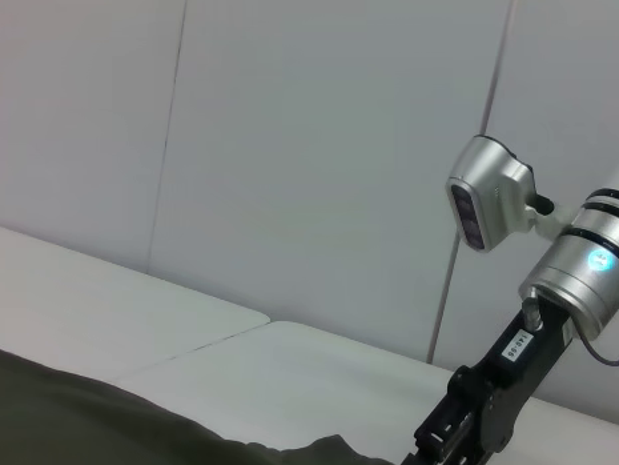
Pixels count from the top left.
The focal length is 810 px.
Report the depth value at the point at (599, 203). Approximately 56.3 cm
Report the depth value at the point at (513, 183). Approximately 57.3 cm
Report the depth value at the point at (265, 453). Approximately 53.6 cm
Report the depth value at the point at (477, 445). Approximately 52.9 cm
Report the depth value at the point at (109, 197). Approximately 103.2 cm
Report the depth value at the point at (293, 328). Approximately 90.8 cm
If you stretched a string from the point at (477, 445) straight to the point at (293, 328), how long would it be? Approximately 40.1 cm
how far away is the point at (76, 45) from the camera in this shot Approximately 102.5 cm
